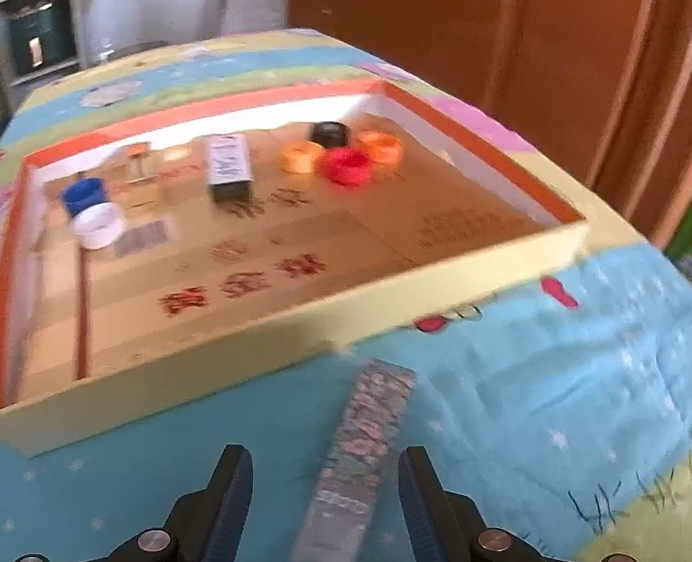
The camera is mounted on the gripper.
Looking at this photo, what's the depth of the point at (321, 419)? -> Roughly 15.6 cm.
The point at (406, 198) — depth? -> Roughly 26.1 cm from the viewpoint.
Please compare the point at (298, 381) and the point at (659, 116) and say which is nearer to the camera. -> The point at (298, 381).
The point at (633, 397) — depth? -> It's about 17.3 cm away.
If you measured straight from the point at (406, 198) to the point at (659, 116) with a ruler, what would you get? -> Just about 52.4 cm.
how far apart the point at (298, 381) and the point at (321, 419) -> Roughly 1.9 cm in a straight line.
